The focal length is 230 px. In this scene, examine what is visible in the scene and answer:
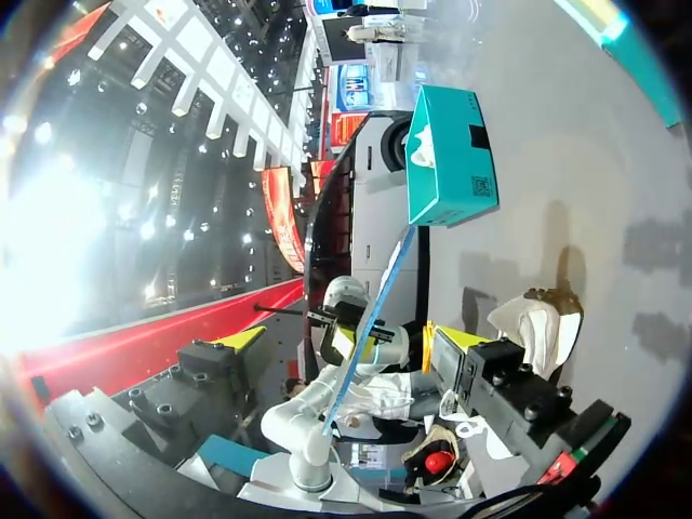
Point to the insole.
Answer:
(376, 308)

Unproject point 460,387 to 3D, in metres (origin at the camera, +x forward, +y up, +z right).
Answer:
(0.079, -0.061, 0.049)

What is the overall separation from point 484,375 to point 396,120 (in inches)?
125.69

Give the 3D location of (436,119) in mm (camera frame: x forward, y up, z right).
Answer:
(411, 279, 188)

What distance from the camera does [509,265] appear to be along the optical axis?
36.0 cm

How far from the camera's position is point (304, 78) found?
23.316ft

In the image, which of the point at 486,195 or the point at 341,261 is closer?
the point at 486,195

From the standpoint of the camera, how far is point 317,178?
7174 millimetres

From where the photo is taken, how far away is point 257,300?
22.306 ft

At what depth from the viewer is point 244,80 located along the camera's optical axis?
552.8 centimetres

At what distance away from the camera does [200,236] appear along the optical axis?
209.58 inches

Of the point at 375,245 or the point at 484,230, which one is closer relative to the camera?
the point at 484,230

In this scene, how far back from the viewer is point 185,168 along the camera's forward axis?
179.55 inches

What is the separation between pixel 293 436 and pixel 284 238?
22.992ft

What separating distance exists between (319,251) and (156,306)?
4.659 metres

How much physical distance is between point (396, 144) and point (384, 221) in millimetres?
1022

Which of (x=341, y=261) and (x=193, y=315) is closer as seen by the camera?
(x=341, y=261)

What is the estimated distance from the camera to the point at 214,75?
4333 mm
